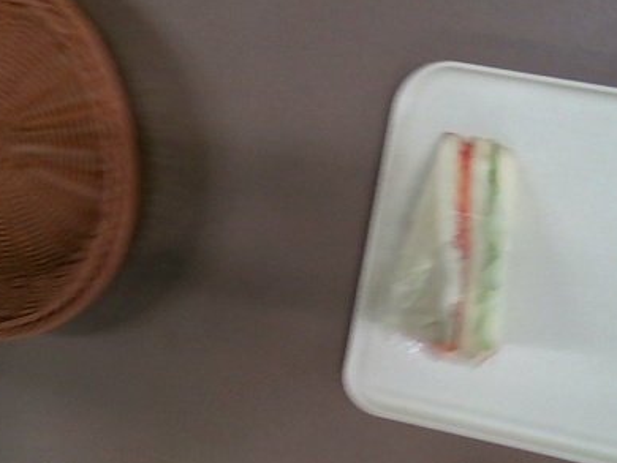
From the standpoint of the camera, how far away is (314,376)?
1.603ft

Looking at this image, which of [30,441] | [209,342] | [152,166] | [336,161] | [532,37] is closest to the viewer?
[532,37]

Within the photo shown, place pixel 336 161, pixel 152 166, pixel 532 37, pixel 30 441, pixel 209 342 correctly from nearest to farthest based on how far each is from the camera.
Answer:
pixel 532 37 → pixel 336 161 → pixel 152 166 → pixel 209 342 → pixel 30 441

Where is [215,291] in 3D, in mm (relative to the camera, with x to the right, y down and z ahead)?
(-73, 48, 485)

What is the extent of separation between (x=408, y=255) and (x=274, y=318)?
0.118 meters

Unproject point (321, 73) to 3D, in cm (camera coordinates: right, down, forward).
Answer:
(0.9, -10.6, 42.5)

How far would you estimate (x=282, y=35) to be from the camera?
42.4 centimetres

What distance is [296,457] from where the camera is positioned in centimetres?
51.3

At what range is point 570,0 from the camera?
384mm

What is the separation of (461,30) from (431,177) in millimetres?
95

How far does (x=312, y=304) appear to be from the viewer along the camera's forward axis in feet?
1.547

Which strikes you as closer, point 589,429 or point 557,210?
point 557,210

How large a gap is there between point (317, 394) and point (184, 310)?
0.420ft

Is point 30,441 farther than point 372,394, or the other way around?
point 30,441

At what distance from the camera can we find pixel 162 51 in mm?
443

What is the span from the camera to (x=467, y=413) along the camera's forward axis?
0.466 m

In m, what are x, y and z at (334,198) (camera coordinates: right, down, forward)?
(0.019, -0.023, 0.446)

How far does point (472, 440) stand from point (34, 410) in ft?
1.297

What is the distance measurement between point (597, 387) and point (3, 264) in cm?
47.4

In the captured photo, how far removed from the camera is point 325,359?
19.00 inches

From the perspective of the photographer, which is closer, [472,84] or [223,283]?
[472,84]

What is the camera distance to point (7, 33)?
0.453 meters
